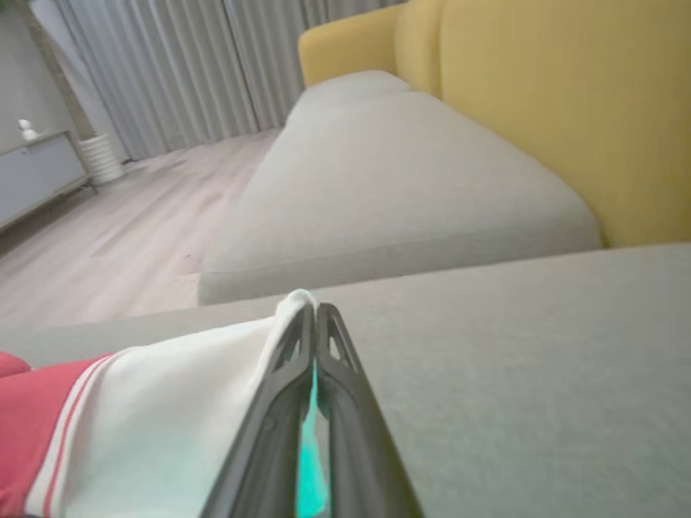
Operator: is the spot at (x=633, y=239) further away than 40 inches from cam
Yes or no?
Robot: no
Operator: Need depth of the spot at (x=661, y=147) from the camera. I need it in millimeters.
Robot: 408 millimeters
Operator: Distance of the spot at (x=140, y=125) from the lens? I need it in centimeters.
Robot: 332.1 centimeters
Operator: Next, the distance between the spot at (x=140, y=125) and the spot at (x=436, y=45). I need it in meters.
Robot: 3.053 meters
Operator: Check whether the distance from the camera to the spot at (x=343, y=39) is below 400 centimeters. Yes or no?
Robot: yes
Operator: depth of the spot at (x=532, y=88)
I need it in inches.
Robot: 26.0 inches
